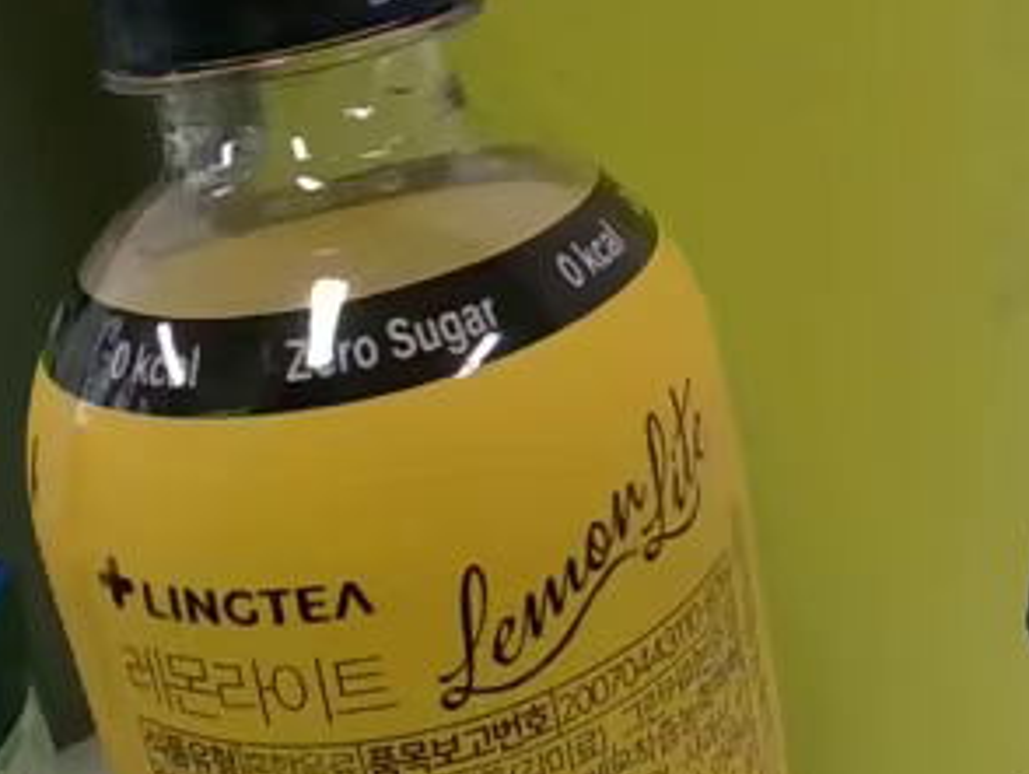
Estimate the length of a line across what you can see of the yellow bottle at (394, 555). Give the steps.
True span ≈ 5.7 cm
Endpoints: (62, 603), (745, 506)
Span in pixels = √((745 - 62)² + (603 - 506)²) = 690 px
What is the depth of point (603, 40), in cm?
19.9
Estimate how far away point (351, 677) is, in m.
0.099
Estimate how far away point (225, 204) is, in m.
0.109
